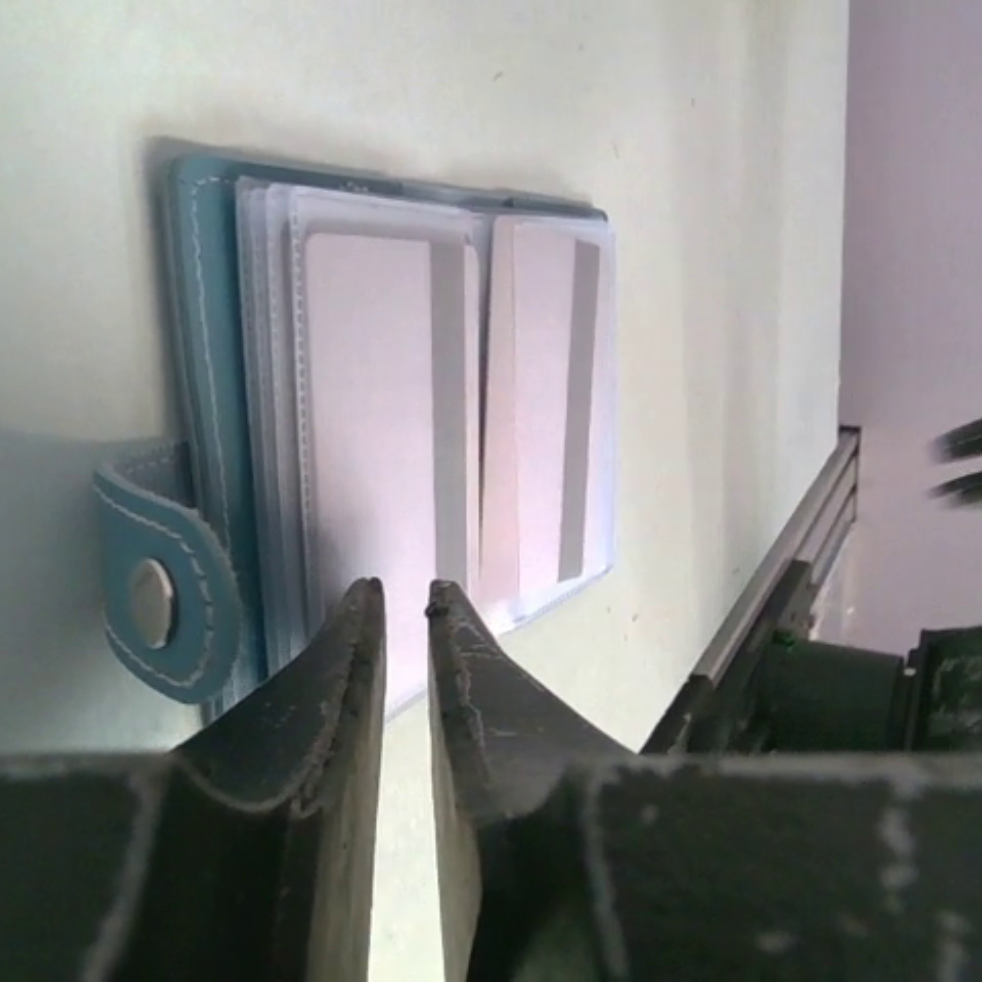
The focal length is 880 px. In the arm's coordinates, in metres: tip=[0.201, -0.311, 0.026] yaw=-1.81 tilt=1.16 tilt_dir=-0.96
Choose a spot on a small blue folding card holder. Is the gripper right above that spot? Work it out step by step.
Small blue folding card holder: at (201, 465)
Spot straight below the gripper: (304, 583)
Error right in the image ≈ -0.028 m
Error up in the image ≈ 0.024 m
Image right, in the arm's axes = (cos(yaw), sin(yaw)) = (cos(-1.81), sin(-1.81)) = (-0.237, -0.972)
Image up, in the arm's axes = (-sin(yaw), cos(yaw)) = (0.972, -0.237)
Move = error right · image right + error up · image up = -0.028 · (-0.237, -0.972) + 0.024 · (0.972, -0.237) = (0.030, 0.022) m
Target = tip + move = (0.201, -0.311) + (0.030, 0.022) = (0.231, -0.289) m
Distance to move = √(0.030² + 0.022²) = 0.037 m
Lined up (within 0.02 m)? 0.037 ≥ 0.02, so no
